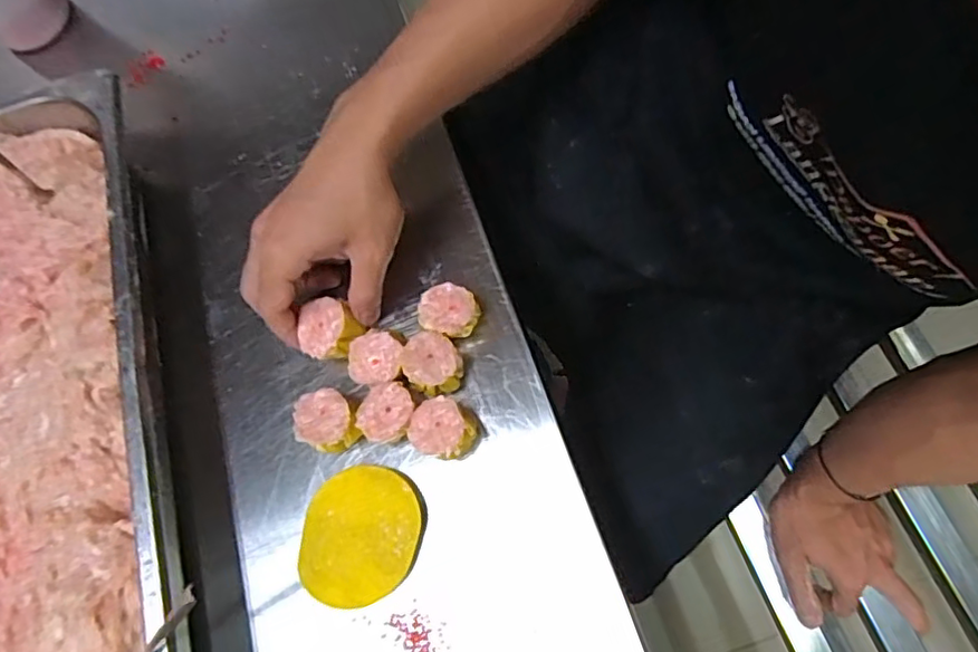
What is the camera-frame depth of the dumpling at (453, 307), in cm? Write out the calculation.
Opposite edges: (416, 311), (481, 311)
Real size across the line of sight: about 4.5 cm
Apparent size = 481 - 416 = 65 px
Focal length: about 630 px
Depth = focal length * real size / apparent size = 630 * 4.5 / 65 = 43.6 cm
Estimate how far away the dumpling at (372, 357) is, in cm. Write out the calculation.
Opposite edges: (374, 329), (374, 385)
Real size across the line of sight: about 3.9 cm
Apparent size = 385 - 329 = 56 px
Depth = focal length * real size / apparent size = 630 * 3.9 / 56 = 43.9 cm
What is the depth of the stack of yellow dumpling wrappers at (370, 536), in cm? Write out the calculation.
Opposite edges: (362, 464), (362, 608)
Real size across the line of sight: about 9.1 cm
Apparent size = 608 - 464 = 144 px
Depth = focal length * real size / apparent size = 630 * 9.1 / 144 = 39.8 cm
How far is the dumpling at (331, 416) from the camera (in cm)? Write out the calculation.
Opposite edges: (293, 431), (361, 431)
Real size across the line of sight: about 4.5 cm
Apparent size = 361 - 293 = 68 px
Depth = focal length * real size / apparent size = 630 * 4.5 / 68 = 41.7 cm
